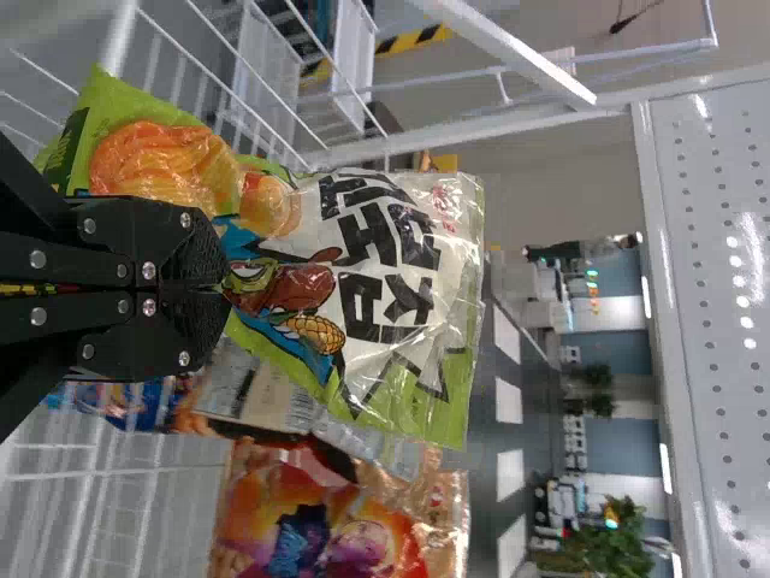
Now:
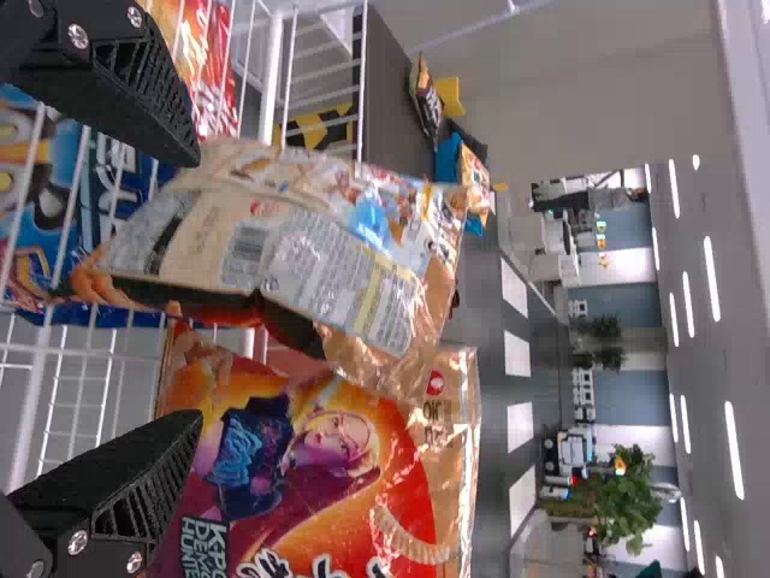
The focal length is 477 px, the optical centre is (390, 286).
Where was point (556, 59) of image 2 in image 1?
[545, 144]
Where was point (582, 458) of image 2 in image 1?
[573, 508]
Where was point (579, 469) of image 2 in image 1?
[569, 520]
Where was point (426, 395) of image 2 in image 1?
[428, 508]
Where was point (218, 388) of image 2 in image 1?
[271, 497]
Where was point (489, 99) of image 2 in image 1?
[484, 174]
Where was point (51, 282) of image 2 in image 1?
[136, 398]
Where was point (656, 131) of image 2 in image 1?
[637, 208]
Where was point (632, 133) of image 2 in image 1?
[615, 208]
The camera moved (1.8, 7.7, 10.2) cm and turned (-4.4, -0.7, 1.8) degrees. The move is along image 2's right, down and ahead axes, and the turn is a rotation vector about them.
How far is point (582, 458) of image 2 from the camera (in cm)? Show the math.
In image 1: (573, 508)
Lens distortion: small
With the camera's turn undone = (573, 508) rotated by (4.4, 0.7, -1.8) degrees = (580, 460)
Parallax in x = 580 - 582 = -2 px, too small to triangulate
Depth ~ 645.8 cm
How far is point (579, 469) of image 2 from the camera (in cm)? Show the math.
In image 1: (569, 520)
Lens distortion: small
With the camera's turn undone = (569, 520) rotated by (4.4, 0.7, -1.8) degrees = (576, 472)
Parallax in x = 576 - 579 = -3 px, too small to triangulate
Depth ~ 642.0 cm
